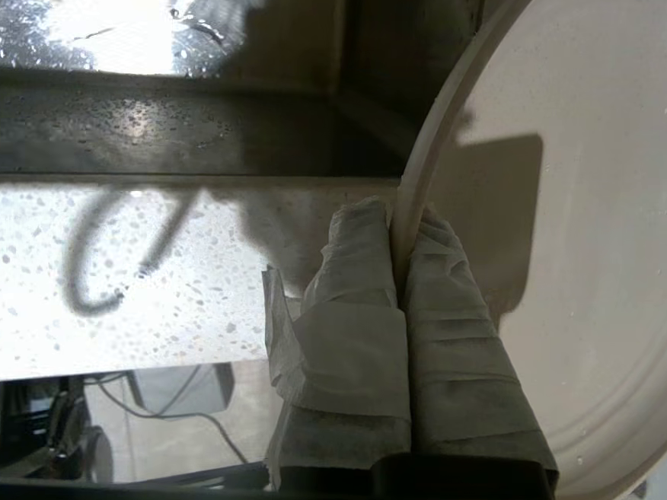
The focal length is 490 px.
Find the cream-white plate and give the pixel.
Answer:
[638, 222]

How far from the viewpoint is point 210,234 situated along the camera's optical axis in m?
0.230

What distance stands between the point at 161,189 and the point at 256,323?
8.2 cm

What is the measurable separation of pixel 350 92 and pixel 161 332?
263 millimetres

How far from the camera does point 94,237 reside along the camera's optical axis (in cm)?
21.8

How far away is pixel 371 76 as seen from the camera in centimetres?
39.1

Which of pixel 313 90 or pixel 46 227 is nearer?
pixel 46 227

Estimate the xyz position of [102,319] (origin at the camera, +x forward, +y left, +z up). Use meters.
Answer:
(0.235, 0.110, -0.033)

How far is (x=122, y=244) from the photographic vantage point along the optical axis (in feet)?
0.729

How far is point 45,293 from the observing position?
0.222 metres

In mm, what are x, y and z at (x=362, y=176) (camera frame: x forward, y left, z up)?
(251, -14, 38)

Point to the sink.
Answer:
(82, 131)

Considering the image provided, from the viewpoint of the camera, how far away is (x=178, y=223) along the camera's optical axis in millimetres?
225

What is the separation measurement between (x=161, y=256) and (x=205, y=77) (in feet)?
0.776

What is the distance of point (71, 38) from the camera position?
37.7 cm

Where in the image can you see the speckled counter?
(7, 276)

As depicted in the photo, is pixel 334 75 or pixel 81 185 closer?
pixel 81 185

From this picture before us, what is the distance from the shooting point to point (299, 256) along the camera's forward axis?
0.803 feet

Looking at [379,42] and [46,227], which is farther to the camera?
[379,42]

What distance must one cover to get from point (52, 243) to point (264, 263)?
0.304ft
